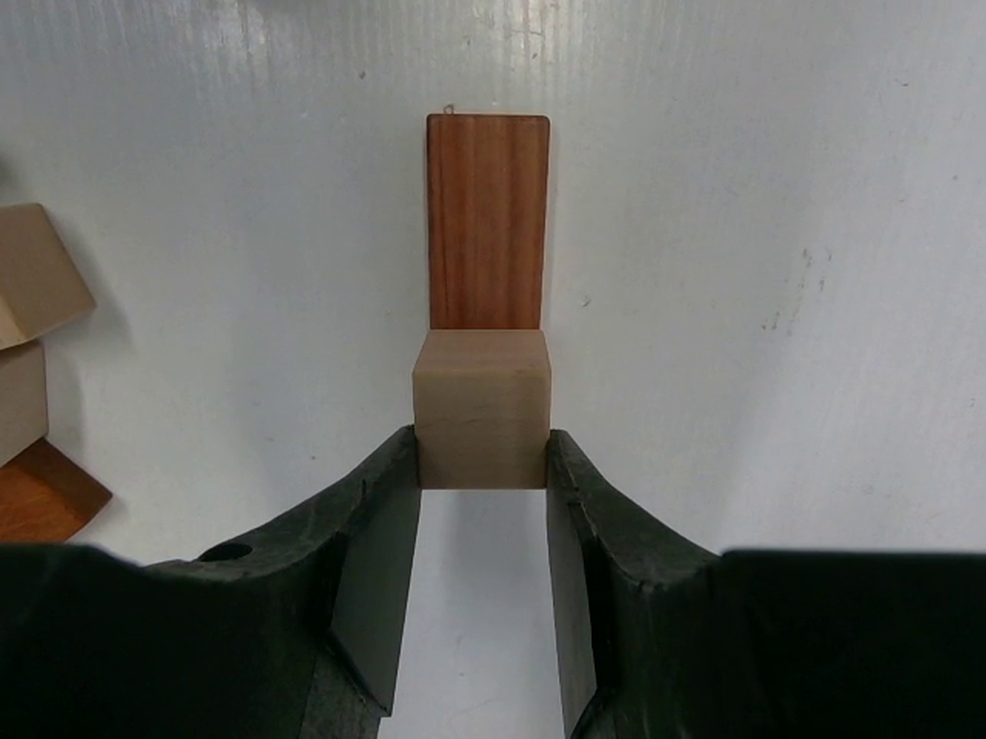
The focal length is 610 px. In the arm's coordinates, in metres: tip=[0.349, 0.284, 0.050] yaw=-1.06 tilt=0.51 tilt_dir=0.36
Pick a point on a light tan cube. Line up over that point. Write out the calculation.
Light tan cube: at (479, 413)
Going straight down, the gripper lands at: (483, 441)
Offset right in the image ~ -0.001 m
Offset up in the image ~ 0.014 m
Image right, in the arm's axes = (cos(yaw), sin(yaw)) = (cos(-1.06), sin(-1.06)) = (0.489, -0.872)
Image up, in the arm's axes = (-sin(yaw), cos(yaw)) = (0.872, 0.489)
Move = offset right * image right + offset up * image up = -0.001 * (0.489, -0.872) + 0.014 * (0.872, 0.489) = (0.012, 0.008) m
New position = tip + move = (0.349, 0.284) + (0.012, 0.008) = (0.361, 0.292) m
Length of the move = sqrt(0.012**2 + 0.008**2) = 0.014 m
Lined up before moving (within 0.02 m)? 0.014 < 0.02, so yes
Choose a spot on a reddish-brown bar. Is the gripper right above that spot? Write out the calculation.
Reddish-brown bar: at (489, 224)
Going straight down, the gripper lands at: (483, 441)
Offset right in the image ~ 0.003 m
Offset up in the image ~ 0.050 m
Image right, in the arm's axes = (cos(yaw), sin(yaw)) = (cos(-1.06), sin(-1.06)) = (0.489, -0.872)
Image up, in the arm's axes = (-sin(yaw), cos(yaw)) = (0.872, 0.489)
Move = offset right * image right + offset up * image up = 0.003 * (0.489, -0.872) + 0.050 * (0.872, 0.489) = (0.045, 0.022) m
New position = tip + move = (0.349, 0.284) + (0.045, 0.022) = (0.394, 0.306) m
Length of the move = sqrt(0.045**2 + 0.022**2) = 0.050 m
Lined up (within 0.02 m)? 0.050 >= 0.02, so no
